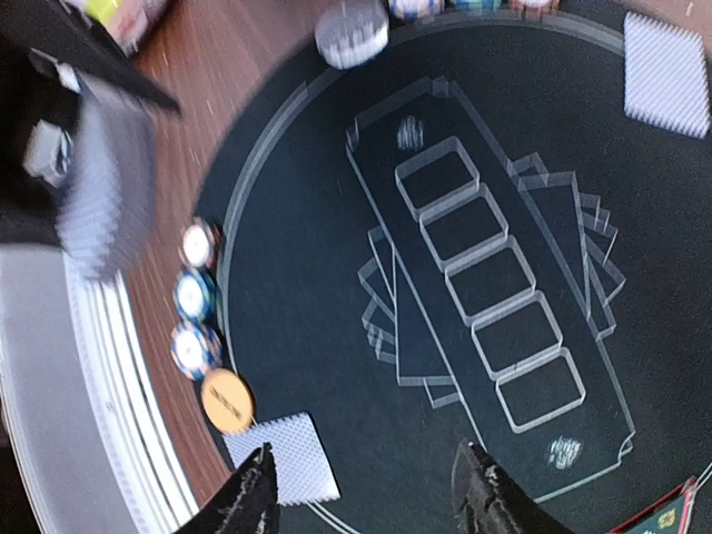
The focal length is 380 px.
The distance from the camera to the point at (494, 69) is 22.4 cm.
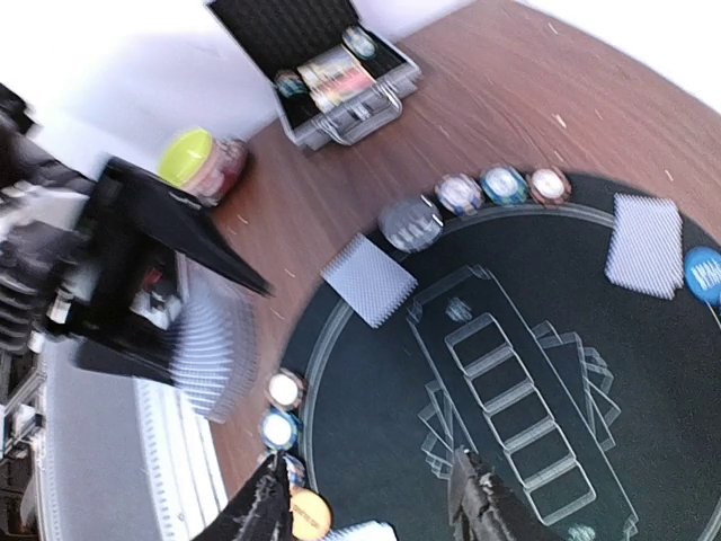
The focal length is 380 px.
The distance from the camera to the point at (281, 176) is 53.0 cm.
